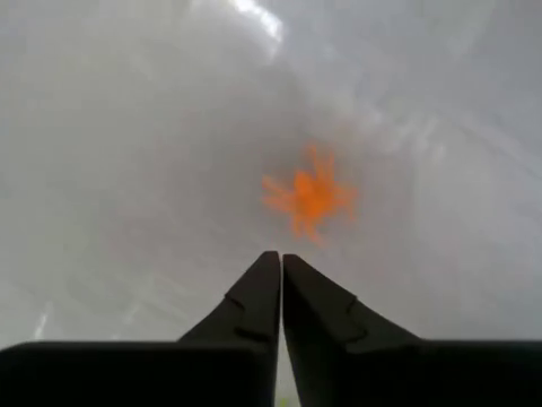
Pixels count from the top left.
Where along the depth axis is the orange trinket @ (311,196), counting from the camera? around 12.4 cm
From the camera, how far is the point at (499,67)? around 11.5 cm
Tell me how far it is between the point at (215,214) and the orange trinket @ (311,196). around 3.3 cm
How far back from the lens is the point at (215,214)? around 12.5 cm
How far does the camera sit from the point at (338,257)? around 12.9 cm
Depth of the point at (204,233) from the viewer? around 12.7 cm
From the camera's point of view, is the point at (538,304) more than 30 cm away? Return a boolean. false
